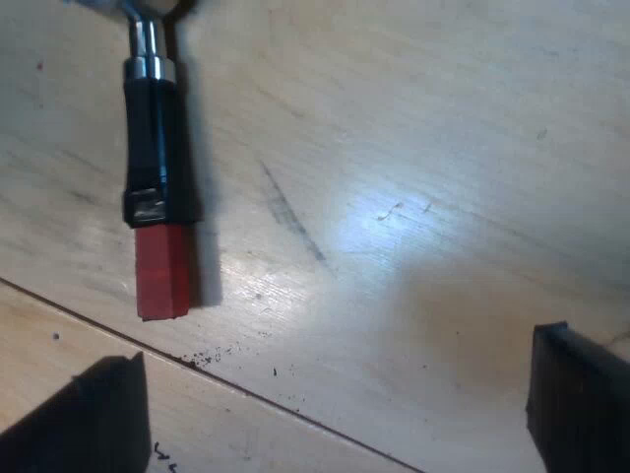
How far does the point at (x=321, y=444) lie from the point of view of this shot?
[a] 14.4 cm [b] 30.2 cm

[b] 30.2 cm

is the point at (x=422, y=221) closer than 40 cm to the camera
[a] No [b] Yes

[b] Yes

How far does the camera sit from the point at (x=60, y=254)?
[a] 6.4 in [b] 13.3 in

[b] 13.3 in

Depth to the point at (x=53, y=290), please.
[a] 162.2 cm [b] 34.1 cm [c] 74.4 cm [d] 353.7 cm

[b] 34.1 cm

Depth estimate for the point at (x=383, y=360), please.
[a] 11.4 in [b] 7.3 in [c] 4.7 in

[a] 11.4 in

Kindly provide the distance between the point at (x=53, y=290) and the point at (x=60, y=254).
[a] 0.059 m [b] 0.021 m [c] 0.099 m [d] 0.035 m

[b] 0.021 m

